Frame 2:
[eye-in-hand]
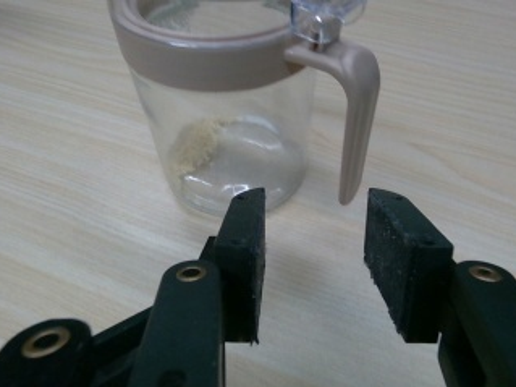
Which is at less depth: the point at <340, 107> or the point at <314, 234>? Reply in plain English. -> The point at <314, 234>, it seems.
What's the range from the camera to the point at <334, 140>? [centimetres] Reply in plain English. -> It's about 21.7 cm away.
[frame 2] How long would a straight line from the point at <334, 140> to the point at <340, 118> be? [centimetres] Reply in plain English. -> About 2.1 cm apart.
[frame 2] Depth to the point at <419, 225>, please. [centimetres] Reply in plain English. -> 7.8 cm, roughly.
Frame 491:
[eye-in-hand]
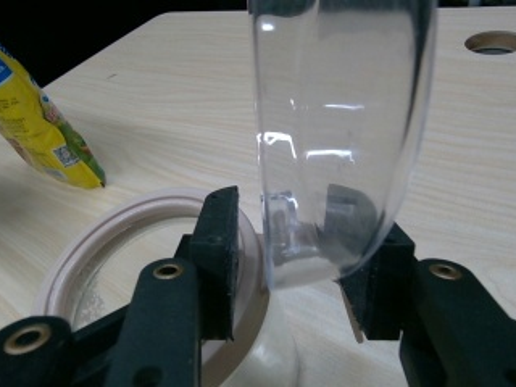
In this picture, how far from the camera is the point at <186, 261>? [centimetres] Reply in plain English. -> Maybe 7.3 cm.
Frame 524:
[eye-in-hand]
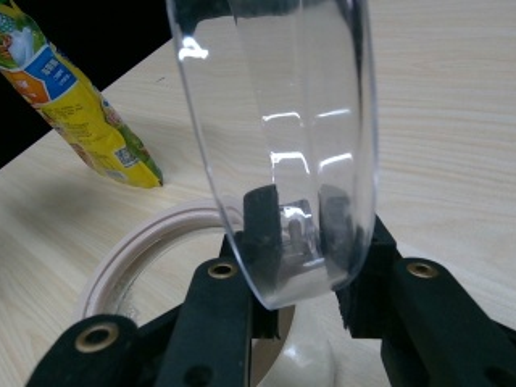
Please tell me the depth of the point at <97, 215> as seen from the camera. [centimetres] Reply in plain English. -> The depth is 33.1 cm.
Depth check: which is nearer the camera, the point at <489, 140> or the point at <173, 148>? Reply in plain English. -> It looks like the point at <489, 140> is nearer.
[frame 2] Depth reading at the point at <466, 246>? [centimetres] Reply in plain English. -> The camera is 16.7 cm from the point at <466, 246>.
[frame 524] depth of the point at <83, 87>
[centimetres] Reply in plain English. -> It's about 26.7 cm away.
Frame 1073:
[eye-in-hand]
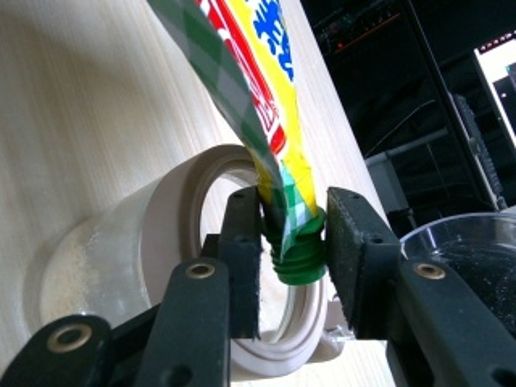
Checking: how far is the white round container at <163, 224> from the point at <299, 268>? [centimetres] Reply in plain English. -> That's roughly 4.0 cm.
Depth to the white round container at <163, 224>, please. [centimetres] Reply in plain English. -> Maybe 10.1 cm.
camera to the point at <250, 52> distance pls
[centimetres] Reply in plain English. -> The camera is 6.8 cm from the point at <250, 52>.
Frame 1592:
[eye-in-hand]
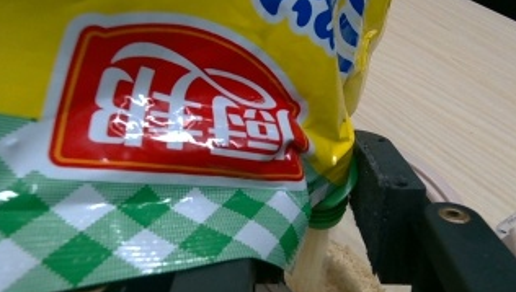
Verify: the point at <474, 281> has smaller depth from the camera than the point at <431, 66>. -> Yes.
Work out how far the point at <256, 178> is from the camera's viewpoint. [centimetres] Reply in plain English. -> Somewhere near 6.8 cm.
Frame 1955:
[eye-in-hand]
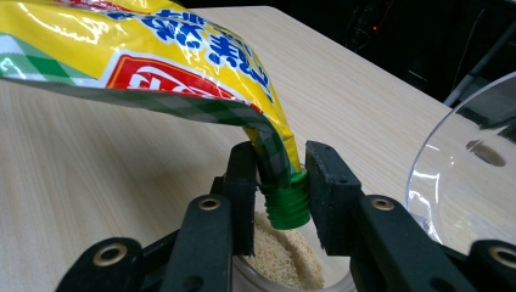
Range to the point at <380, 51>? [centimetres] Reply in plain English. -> About 179.5 cm from the camera.
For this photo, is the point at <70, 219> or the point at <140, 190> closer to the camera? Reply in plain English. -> It's the point at <70, 219>.
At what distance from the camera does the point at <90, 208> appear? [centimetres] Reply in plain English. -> I'd say 19.8 cm.
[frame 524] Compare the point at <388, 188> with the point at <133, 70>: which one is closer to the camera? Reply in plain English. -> The closer one is the point at <388, 188>.
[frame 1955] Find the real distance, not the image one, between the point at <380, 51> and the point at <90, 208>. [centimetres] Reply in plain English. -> Around 198.7 cm, point to point.
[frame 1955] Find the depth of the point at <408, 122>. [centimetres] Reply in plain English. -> 38.9 cm from the camera.
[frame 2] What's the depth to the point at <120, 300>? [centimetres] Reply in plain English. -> It's about 15.8 cm away.
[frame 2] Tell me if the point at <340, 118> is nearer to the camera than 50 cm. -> Yes.
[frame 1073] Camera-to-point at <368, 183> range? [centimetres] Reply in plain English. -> Looks like 53.9 cm.
